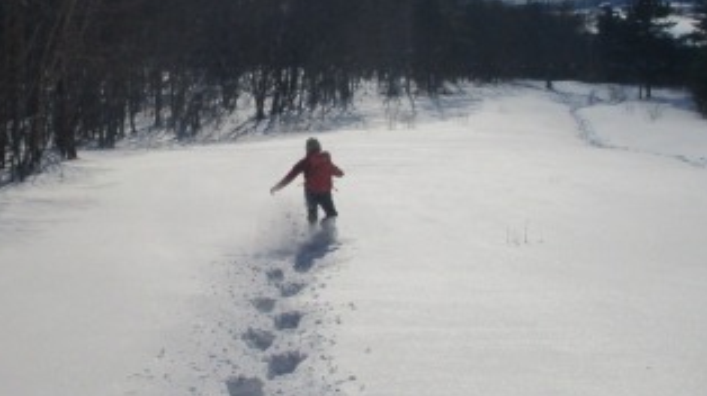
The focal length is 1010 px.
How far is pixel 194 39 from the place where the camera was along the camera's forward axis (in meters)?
47.6

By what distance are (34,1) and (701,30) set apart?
1881 inches

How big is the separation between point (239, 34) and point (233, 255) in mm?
44302

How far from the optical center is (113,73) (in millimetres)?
34853

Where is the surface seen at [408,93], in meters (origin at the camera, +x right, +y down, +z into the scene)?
(4.06, -7.86, 75.69)

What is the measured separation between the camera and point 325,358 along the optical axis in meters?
7.19

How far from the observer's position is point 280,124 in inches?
2104

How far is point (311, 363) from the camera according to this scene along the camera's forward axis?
280 inches

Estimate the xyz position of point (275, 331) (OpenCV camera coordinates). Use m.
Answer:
(-0.63, 1.06, 8.10)

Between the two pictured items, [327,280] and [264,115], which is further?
[264,115]

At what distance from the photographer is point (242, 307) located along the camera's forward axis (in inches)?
350

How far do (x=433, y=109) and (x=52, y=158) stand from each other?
42.6 metres

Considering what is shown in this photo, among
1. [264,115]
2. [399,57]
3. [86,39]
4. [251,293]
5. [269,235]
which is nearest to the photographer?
[251,293]

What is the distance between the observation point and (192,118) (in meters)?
49.8

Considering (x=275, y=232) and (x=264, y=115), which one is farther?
(x=264, y=115)

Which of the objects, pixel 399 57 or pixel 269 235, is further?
pixel 399 57

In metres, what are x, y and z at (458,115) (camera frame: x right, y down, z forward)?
(6.23, -4.97, 61.10)

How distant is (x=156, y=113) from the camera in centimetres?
5013

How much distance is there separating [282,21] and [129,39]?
2289cm

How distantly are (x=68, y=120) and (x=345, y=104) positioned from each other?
40.0m

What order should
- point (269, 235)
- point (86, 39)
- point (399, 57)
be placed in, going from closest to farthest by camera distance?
point (269, 235) → point (86, 39) → point (399, 57)

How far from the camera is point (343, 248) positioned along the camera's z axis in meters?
11.8

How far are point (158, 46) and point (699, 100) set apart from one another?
3300 centimetres
